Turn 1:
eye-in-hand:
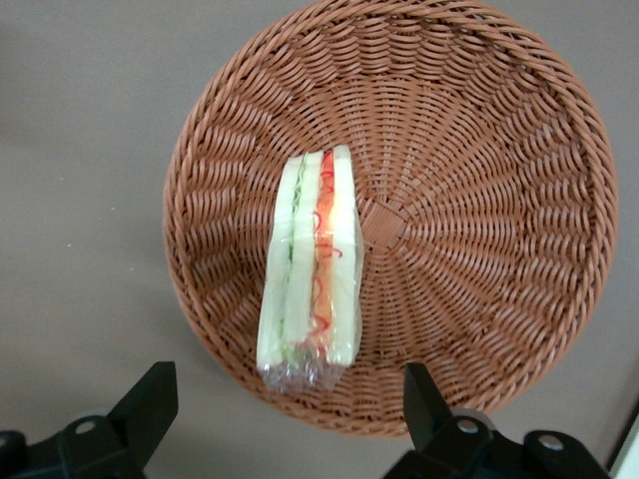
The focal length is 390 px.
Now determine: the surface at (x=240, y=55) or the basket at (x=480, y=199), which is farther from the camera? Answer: the basket at (x=480, y=199)
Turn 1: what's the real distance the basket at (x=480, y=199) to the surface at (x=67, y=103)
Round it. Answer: roughly 0.32 m
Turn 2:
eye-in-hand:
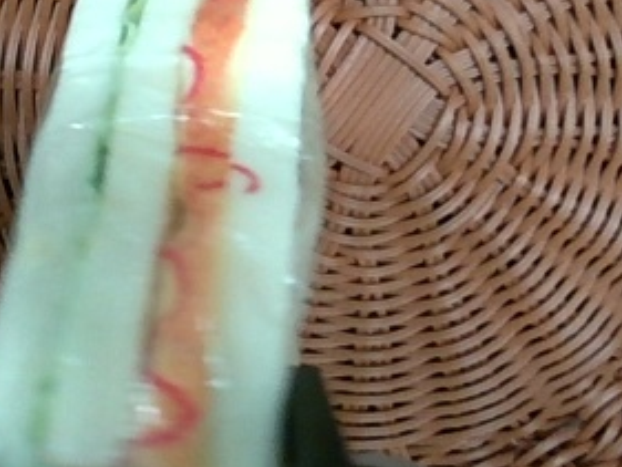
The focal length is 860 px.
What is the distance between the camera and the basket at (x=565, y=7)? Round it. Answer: roughly 0.23 m
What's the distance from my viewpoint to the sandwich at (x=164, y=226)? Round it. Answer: roughly 0.14 m
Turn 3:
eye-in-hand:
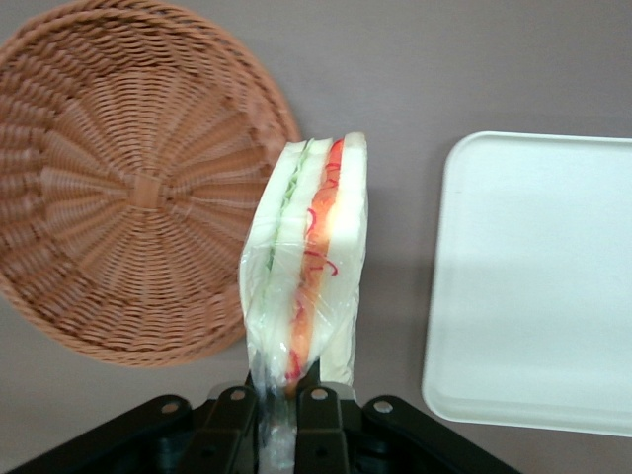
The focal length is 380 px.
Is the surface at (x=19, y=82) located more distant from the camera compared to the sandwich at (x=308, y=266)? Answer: yes
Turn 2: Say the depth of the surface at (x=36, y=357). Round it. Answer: roughly 0.14 m
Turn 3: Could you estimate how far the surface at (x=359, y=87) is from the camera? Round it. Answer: roughly 0.33 m
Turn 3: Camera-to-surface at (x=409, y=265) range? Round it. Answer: roughly 0.35 m
